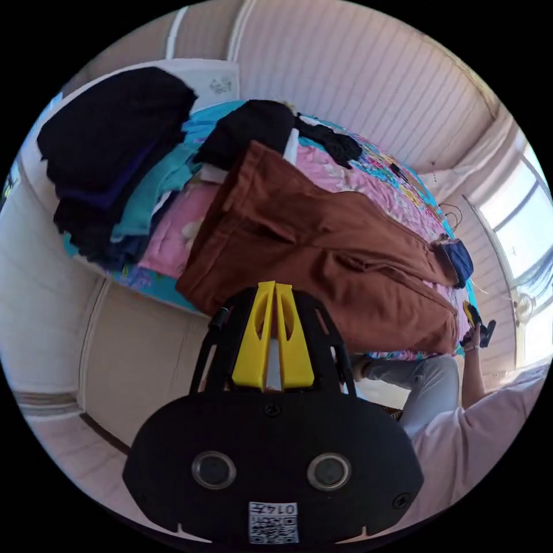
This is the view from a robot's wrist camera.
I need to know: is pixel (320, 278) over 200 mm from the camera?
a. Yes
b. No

a

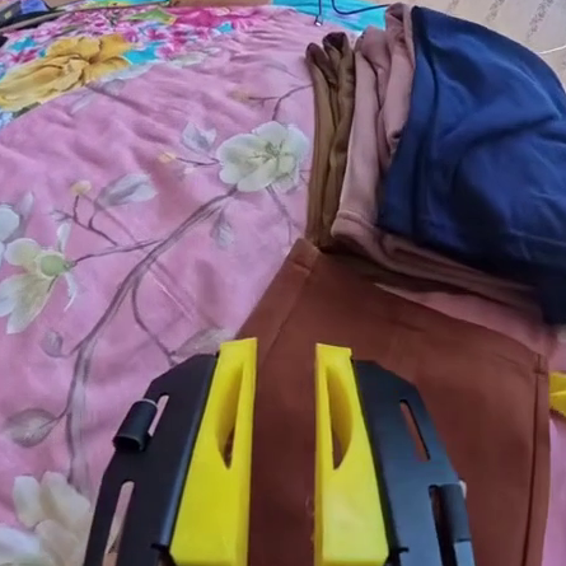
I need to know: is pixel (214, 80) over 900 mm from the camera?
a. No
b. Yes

a

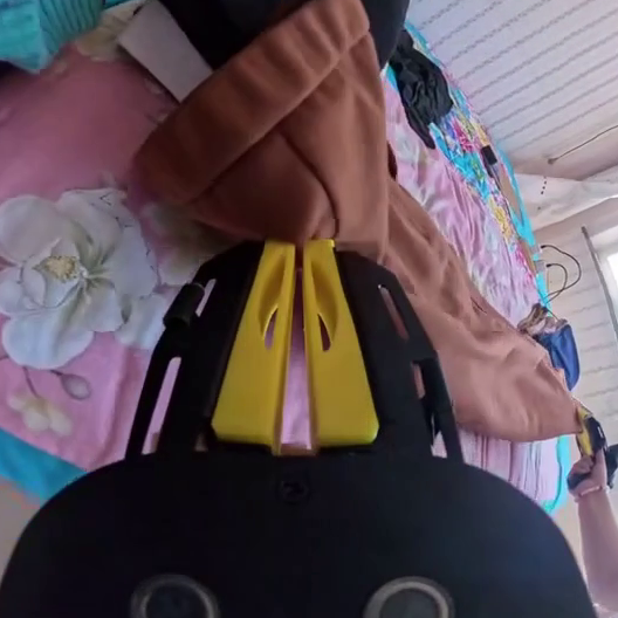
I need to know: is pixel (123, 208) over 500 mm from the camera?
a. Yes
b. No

b

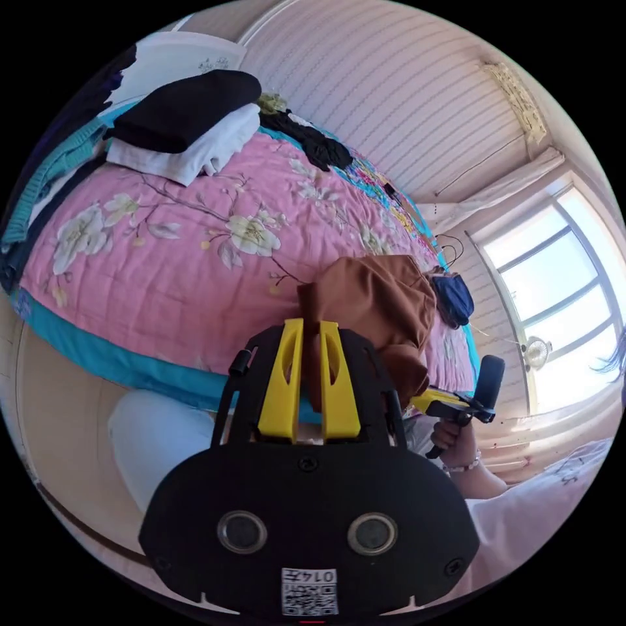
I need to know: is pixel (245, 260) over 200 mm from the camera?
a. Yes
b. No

a

